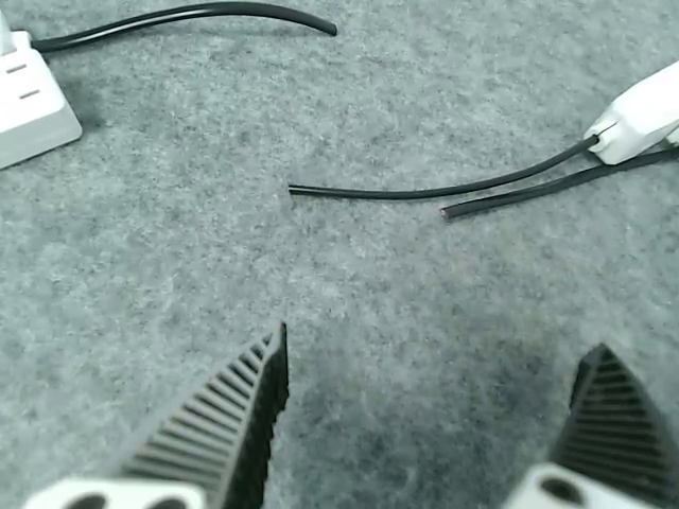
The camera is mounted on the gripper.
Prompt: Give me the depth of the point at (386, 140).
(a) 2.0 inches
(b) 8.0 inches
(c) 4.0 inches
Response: b

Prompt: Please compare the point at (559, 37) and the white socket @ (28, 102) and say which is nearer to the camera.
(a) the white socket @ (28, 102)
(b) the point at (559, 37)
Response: a

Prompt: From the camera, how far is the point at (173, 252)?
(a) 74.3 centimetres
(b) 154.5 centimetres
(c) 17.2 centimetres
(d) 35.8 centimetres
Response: c

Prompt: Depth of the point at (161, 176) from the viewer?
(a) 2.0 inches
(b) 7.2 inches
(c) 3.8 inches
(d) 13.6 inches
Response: b

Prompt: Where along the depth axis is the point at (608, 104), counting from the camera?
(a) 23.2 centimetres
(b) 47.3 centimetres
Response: a

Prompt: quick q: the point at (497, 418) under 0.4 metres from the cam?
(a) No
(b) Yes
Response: b

